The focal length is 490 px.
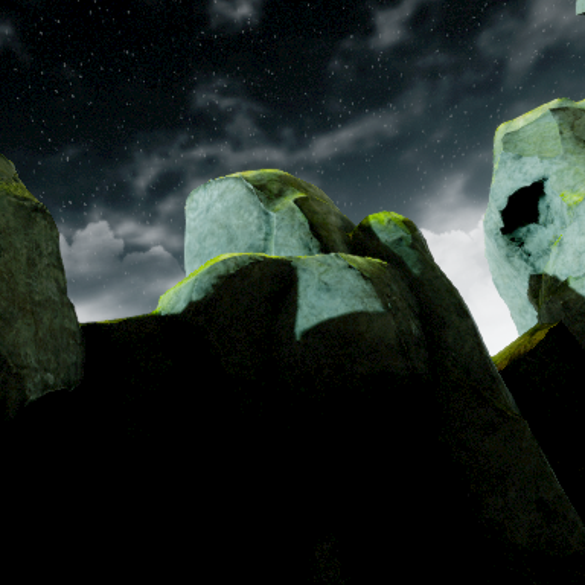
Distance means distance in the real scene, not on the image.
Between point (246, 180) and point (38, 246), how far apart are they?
3079 millimetres

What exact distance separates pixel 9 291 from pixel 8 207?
25.5 inches

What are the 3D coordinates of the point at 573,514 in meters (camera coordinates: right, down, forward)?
(2.71, 2.12, 4.40)

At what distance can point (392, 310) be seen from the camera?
4723 millimetres

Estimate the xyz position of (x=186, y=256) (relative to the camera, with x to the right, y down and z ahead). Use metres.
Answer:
(-1.40, -0.52, 7.13)

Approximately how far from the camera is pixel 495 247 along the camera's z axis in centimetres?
819

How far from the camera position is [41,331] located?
3967 millimetres

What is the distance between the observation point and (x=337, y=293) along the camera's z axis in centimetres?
491

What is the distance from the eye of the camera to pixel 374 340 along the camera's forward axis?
15.2 ft

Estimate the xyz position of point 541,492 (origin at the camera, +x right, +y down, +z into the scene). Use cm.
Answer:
(243, 193, 448)

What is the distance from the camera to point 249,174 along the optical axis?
6.83 m

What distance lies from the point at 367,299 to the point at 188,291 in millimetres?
1826

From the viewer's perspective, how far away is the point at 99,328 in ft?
16.0

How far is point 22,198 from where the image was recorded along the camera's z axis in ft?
13.4

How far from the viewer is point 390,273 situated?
5206mm
